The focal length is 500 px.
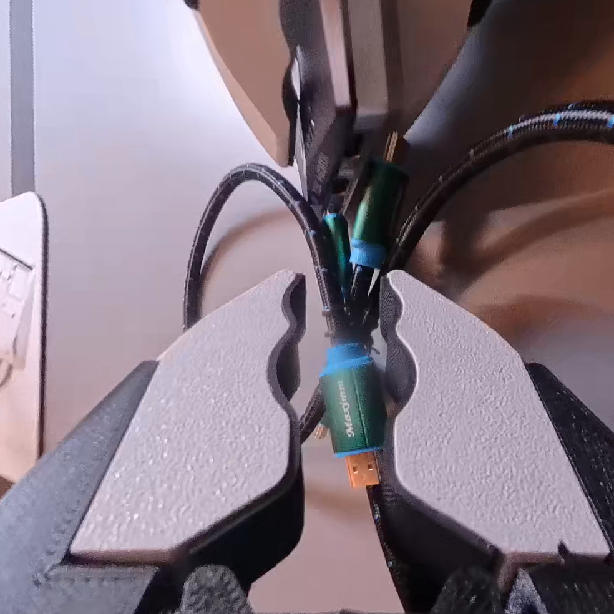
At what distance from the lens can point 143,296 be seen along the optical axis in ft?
1.005

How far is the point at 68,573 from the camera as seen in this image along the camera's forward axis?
6.3 cm

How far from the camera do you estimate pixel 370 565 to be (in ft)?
0.633

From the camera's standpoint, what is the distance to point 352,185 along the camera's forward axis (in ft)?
0.505

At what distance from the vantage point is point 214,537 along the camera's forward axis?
0.215ft

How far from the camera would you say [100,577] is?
62mm

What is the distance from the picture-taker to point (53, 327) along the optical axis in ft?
1.276

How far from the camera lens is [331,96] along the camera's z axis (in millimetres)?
117

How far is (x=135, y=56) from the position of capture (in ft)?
1.047

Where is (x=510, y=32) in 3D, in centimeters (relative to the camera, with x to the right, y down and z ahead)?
(6.8, -9.0, 16.1)
